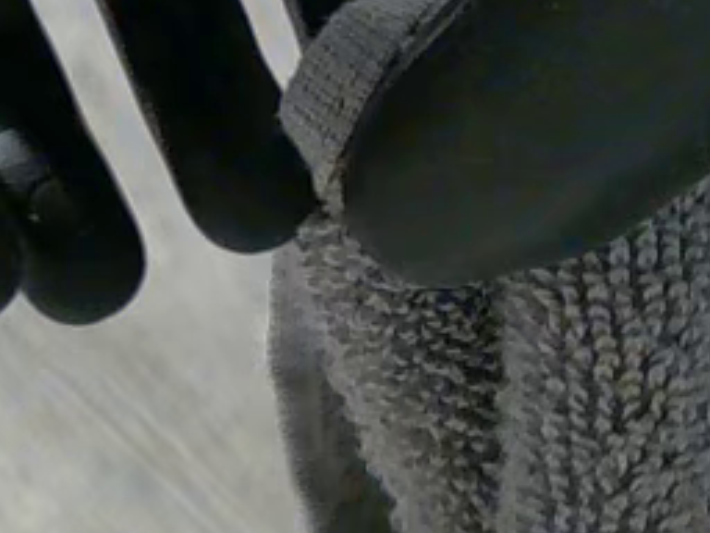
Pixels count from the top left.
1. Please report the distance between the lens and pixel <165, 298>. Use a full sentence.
The distance from the camera to pixel <165, 298> comes out to 688 millimeters.
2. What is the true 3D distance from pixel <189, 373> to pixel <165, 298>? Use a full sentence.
The straight-line distance between pixel <189, 373> and pixel <165, 298> is 51 millimeters.
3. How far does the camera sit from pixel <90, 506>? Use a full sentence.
Pixel <90, 506> appears at a camera distance of 631 millimeters.
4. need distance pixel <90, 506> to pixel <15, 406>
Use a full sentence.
The estimated distance from pixel <15, 406> to pixel <90, 506> is 75 millimeters.
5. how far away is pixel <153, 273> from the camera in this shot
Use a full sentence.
The camera sees pixel <153, 273> at a depth of 690 millimeters.
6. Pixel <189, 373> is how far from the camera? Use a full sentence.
As far as I can tell, pixel <189, 373> is 678 millimeters from the camera.
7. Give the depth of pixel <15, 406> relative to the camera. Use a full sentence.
The distance between the lens and pixel <15, 406> is 633 millimeters.
